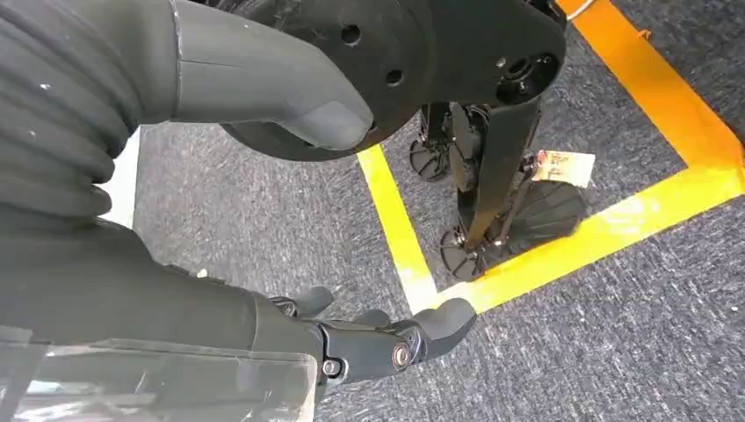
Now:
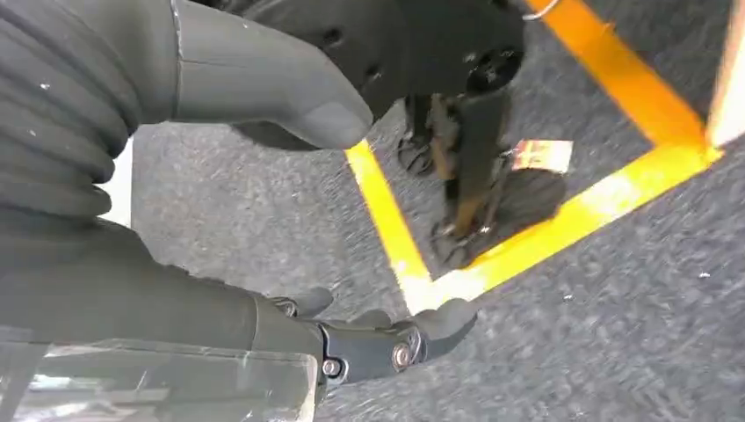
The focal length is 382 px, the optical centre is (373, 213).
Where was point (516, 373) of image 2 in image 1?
[521, 395]
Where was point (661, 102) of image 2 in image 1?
[697, 119]
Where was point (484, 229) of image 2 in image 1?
[498, 242]
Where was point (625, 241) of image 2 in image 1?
[648, 265]
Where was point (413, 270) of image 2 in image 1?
[419, 278]
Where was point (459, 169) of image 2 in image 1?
[477, 179]
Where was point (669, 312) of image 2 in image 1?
[693, 346]
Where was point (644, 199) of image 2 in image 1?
[672, 221]
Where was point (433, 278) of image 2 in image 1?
[440, 288]
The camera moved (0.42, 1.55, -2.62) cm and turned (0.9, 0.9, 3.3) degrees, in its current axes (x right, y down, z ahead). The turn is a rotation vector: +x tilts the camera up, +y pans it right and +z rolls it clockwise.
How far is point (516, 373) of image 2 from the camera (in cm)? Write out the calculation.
Same point in image 1: (521, 395)
Lens distortion: small
With the camera's turn undone = (521, 395) rotated by (-0.9, -0.9, -3.3) degrees = (526, 393)
Shift in y = 393 - 373 = 20 px
Pixels from centre = 393 - 213 = 180 px
Depth = (focal length * move down - pixels from centre * move ahead) / shift = (382 * 1.55 - 180 * (-2.62)) / 20 = (592.1 - (-471.6)) / 20 = 1063.7 / 20 = 53.2 cm
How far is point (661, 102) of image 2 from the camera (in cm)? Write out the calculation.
Same point in image 1: (697, 119)
Lens distortion: small
With the camera's turn undone = (697, 119) rotated by (-0.9, -0.9, -3.3) degrees = (680, 109)
Shift in x = 680 - 661 = 19 px
Pixels from centre = 680 - 373 = 307 px
Depth = (focal length * move right - pixels from centre * move ahead) / shift = (382 * 0.42 - 307 * (-2.62)) / 19 = (160.44 - (-804.34)) / 19 = 964.78 / 19 = 50.8 cm
